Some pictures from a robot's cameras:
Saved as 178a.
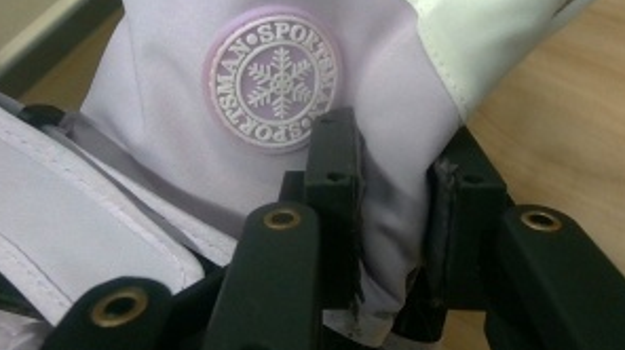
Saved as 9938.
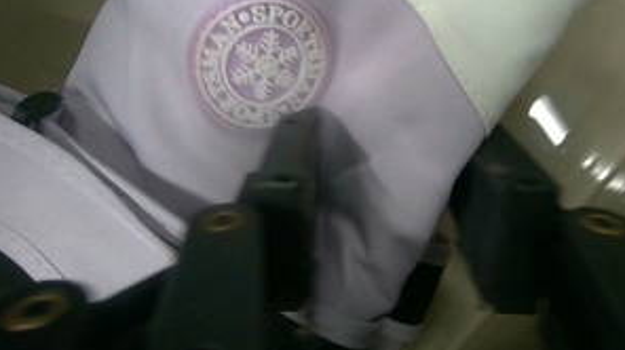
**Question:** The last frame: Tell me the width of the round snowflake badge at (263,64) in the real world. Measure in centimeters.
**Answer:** 2.7

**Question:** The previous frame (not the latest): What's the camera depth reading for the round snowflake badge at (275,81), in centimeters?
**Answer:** 9.1

